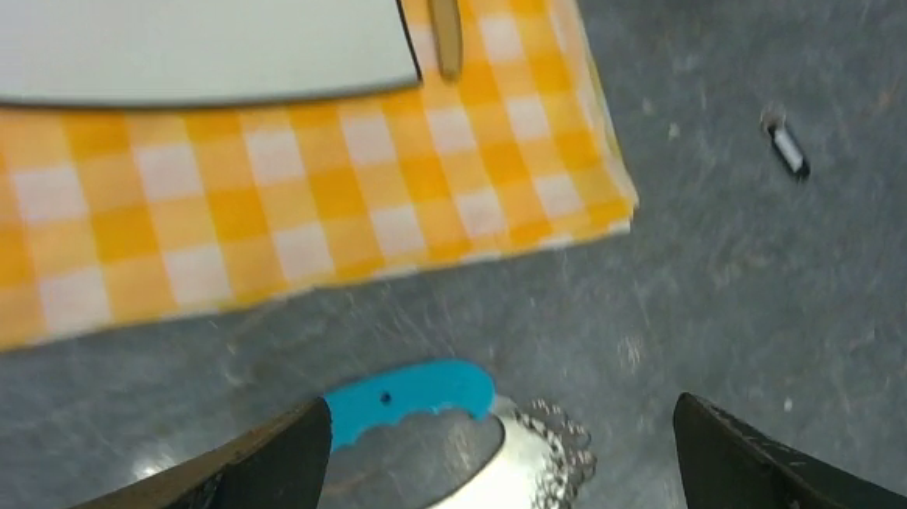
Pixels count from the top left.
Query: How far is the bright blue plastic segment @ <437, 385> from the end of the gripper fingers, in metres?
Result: Looks like 0.180 m.
